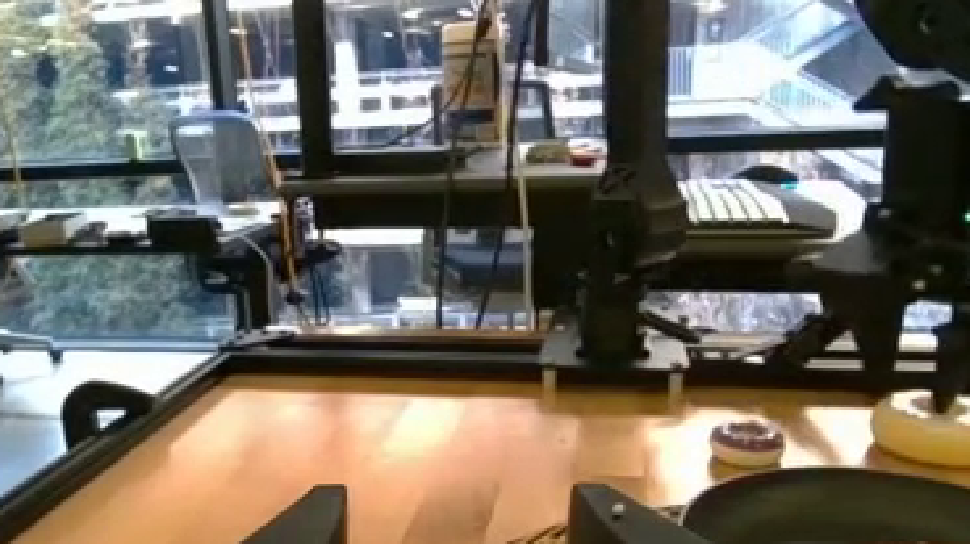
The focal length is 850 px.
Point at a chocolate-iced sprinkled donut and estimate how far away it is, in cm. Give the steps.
Position in the image: (745, 442)
Edges: (711, 444), (784, 444)
Span in the image = 784 − 711 = 73 px
Actual span ≈ 4.8 cm
Distance from the camera = focal length × actual span ÷ span in the image = 850 × 4.8 ÷ 73 = 55.9 cm
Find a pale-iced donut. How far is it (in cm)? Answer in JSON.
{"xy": [955, 437], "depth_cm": 55.4}
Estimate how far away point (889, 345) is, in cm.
60.2
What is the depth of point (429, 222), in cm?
111.8
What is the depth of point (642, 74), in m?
0.674
